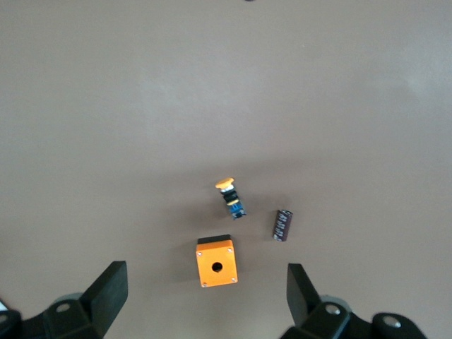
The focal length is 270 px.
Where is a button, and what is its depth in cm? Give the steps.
Position in the image: (217, 263)
Endpoints: (212, 237), (219, 285)
Size in pixels = √((219 − 212)² + (285 − 237)²) = 49 px
Actual size ≈ 9.4 cm
Depth = focal length × actual size / size in pixels = 270 × 9.4 / 49 = 51.8 cm
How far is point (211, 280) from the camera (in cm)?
53.4
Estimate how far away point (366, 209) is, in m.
0.60
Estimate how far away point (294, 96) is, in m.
0.55
